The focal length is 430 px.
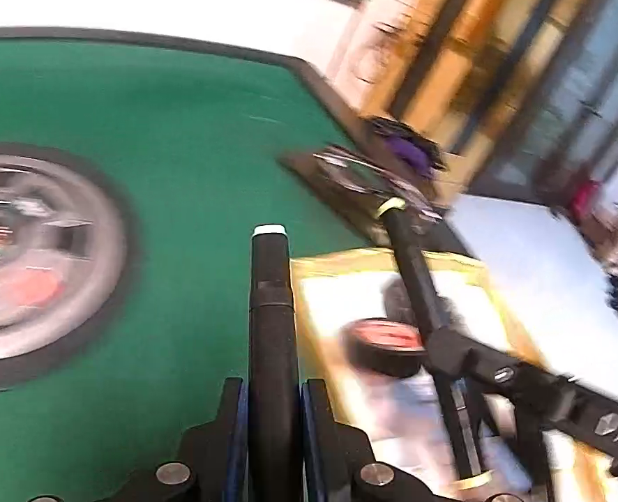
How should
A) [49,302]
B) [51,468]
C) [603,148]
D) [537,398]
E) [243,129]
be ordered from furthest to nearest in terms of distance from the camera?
1. [603,148]
2. [243,129]
3. [49,302]
4. [51,468]
5. [537,398]

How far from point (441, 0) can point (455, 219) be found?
50.78 inches

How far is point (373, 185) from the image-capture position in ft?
1.433

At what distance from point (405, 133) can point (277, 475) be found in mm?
1367

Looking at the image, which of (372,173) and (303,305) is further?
(372,173)

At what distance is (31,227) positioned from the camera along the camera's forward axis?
0.242 meters

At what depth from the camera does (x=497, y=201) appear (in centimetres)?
292.1

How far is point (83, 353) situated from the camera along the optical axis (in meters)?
0.202

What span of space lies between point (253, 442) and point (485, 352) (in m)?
0.093

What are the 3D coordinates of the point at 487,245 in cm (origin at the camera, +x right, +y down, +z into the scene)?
(102.4, -4.6, 232.8)

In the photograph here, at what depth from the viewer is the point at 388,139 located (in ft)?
4.282

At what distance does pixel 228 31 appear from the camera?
1.241 m

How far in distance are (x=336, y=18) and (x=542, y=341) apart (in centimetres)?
172.6

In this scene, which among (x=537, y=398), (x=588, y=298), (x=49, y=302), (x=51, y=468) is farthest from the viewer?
(x=588, y=298)

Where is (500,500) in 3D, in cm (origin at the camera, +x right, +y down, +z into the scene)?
(3.7, 4.5, 6.4)

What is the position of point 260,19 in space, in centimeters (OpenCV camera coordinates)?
(-14.3, -75.9, 125.6)

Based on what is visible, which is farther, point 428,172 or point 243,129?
point 428,172

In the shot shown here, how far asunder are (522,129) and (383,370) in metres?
2.753

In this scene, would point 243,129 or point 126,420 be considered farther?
point 243,129

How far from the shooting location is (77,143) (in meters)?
0.325

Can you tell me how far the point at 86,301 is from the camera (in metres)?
0.225

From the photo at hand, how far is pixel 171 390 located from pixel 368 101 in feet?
5.424

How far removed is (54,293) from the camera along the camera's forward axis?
0.218 metres
